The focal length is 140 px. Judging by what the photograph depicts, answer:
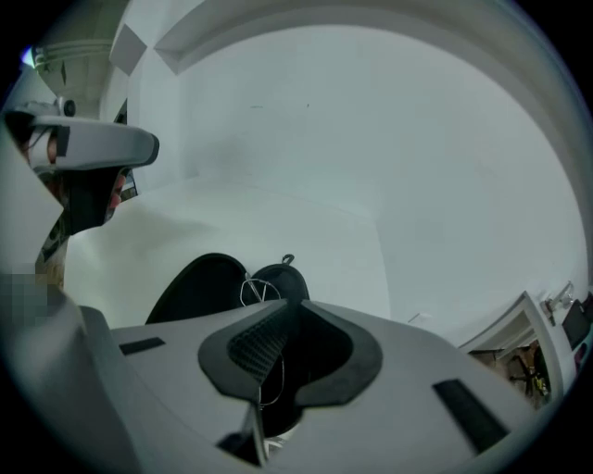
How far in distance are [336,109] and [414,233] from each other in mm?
433

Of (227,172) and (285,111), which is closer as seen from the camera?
(285,111)

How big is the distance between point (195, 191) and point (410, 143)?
0.71m

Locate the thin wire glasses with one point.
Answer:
(255, 288)

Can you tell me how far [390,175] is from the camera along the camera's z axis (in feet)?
1.07

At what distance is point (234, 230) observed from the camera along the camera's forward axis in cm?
32.4

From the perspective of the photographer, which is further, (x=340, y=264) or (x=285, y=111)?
(x=285, y=111)

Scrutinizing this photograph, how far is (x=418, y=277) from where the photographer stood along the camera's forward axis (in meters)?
0.43

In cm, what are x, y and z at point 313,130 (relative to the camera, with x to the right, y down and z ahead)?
(4.7, -29.7, 34.3)

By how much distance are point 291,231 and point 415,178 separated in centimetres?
37.1

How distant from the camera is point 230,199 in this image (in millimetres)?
431

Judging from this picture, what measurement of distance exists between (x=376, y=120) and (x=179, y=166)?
3.091 feet

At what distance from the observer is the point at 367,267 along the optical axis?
290mm

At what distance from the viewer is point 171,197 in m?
0.39

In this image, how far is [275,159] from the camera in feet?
1.40

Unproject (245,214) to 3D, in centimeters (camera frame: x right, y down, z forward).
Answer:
(-14.5, -5.9, 37.6)

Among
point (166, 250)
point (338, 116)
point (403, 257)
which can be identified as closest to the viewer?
point (166, 250)

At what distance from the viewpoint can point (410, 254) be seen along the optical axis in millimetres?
404
